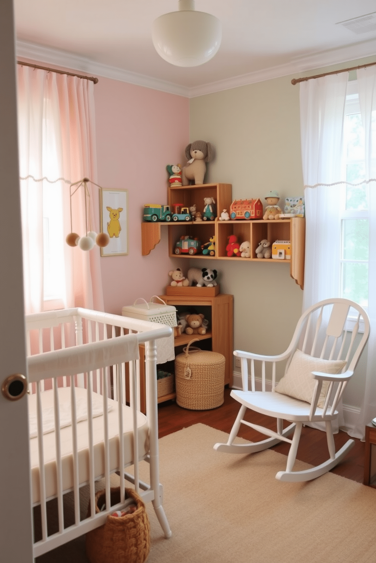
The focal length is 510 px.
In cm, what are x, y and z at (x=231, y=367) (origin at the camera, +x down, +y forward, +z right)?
(69, 409, 35)

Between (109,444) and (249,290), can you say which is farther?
(249,290)

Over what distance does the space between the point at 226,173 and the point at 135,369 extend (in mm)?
2345

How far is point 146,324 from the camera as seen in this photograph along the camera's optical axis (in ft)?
7.55

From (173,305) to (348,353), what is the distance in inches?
62.3

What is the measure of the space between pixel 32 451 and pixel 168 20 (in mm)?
1769

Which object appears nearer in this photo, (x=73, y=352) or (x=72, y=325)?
(x=73, y=352)

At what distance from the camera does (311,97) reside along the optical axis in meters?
3.28

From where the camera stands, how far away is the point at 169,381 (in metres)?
3.79

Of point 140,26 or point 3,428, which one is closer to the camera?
point 3,428

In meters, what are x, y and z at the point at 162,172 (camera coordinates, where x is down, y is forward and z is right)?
(-0.87, 4.04, -0.21)

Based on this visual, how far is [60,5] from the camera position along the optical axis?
2.54m

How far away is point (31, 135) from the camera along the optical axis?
3.08 m

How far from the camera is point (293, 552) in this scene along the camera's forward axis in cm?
207

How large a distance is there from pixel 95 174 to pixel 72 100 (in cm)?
48

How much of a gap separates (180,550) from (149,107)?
3.06 m

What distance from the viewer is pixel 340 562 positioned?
201 centimetres

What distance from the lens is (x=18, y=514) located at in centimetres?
126

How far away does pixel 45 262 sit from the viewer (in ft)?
10.8

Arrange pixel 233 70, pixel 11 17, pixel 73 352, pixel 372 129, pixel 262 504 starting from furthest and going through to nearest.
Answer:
pixel 233 70 > pixel 372 129 > pixel 262 504 > pixel 73 352 > pixel 11 17

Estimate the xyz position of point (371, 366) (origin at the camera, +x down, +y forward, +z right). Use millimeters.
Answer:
(512, 3070, 1111)

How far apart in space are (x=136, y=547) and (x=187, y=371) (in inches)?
68.6

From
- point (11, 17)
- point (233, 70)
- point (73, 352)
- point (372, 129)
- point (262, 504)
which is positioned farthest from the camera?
point (233, 70)
